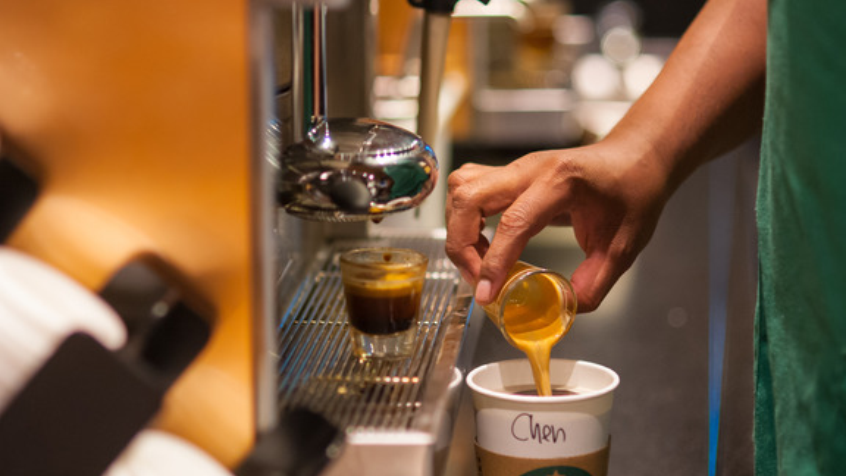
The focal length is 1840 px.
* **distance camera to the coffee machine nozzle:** 0.935 m
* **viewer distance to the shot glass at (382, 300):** 0.983 m
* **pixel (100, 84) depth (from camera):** 0.829 m
